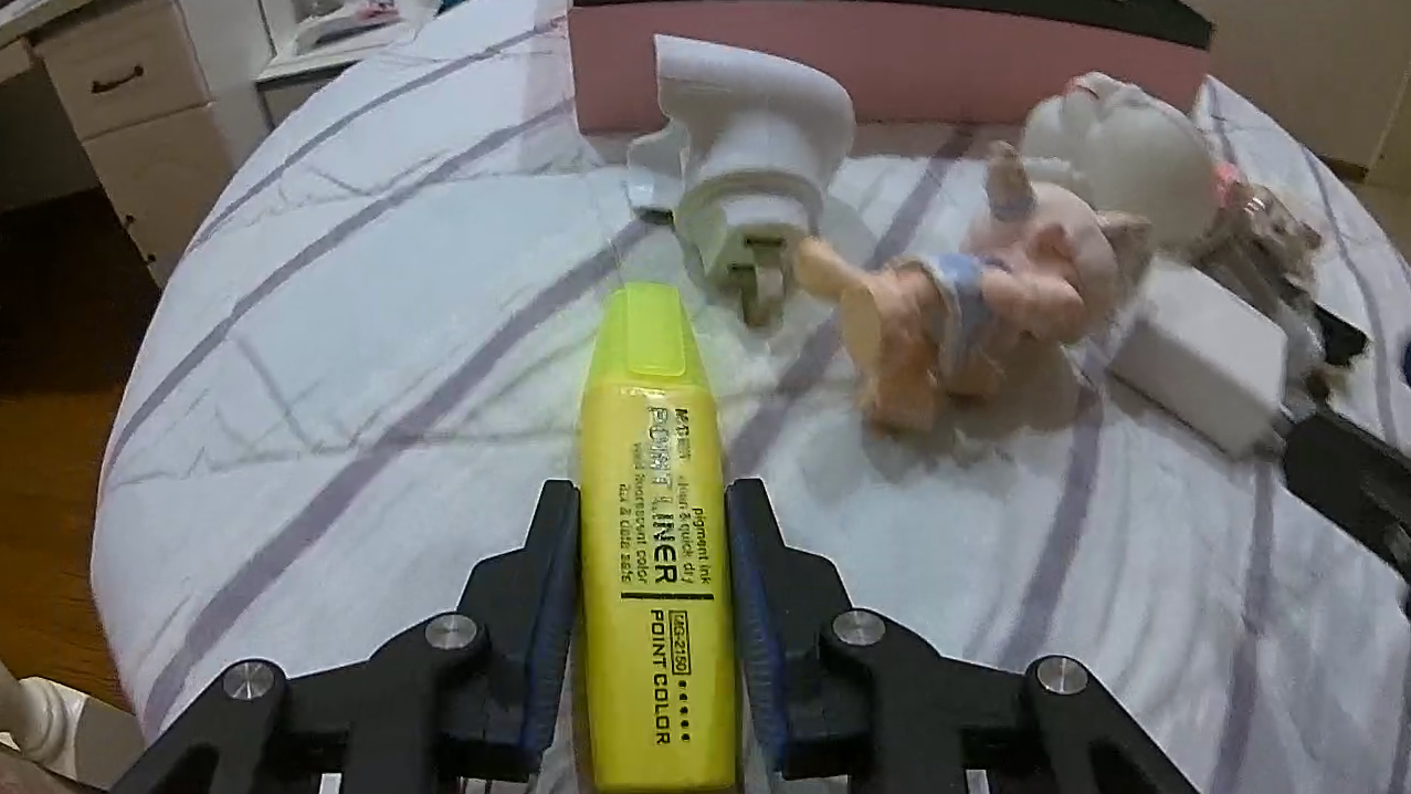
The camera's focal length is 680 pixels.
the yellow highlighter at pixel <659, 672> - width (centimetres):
2.3
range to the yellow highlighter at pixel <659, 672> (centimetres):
9.3
